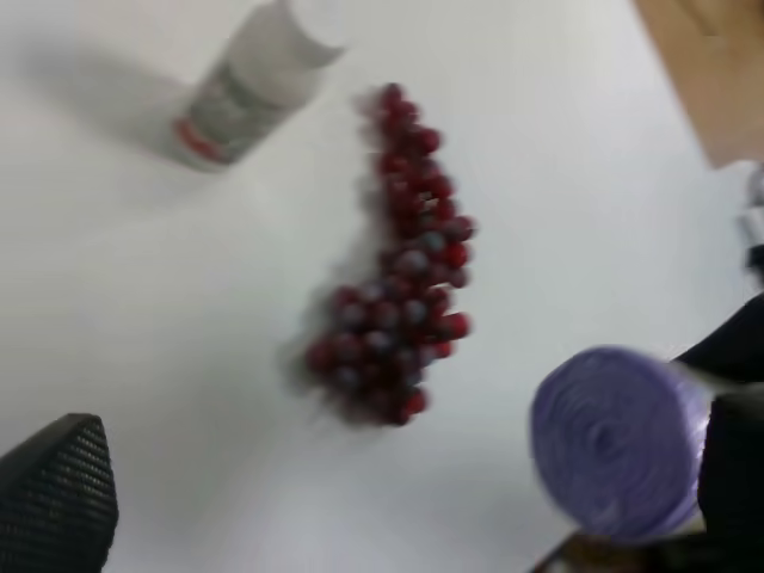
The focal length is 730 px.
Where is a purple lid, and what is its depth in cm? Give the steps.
Location: (618, 418)
Endpoints: (605, 535), (627, 350)
Size in pixels = √((627 − 605)² + (535 − 350)²) = 186 px
Real size ≈ 6.0 cm
Distance = focal length × real size / size in pixels = 730 × 6.0 / 186 = 23.5 cm
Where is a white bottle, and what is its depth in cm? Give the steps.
Location: (266, 76)
Endpoints: (223, 54), (301, 106)
Size in pixels = √((301 − 223)² + (106 − 54)²) = 94 px
Real size ≈ 4.9 cm
Distance = focal length × real size / size in pixels = 730 × 4.9 / 94 = 38.1 cm
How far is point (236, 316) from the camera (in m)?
0.455
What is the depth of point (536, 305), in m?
0.620
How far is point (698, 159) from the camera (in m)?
0.848
